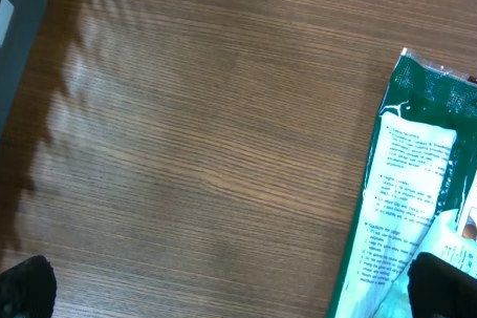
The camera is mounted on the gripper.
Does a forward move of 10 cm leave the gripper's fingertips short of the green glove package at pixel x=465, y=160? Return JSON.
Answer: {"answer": true}
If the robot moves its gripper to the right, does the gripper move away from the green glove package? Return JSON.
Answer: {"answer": false}
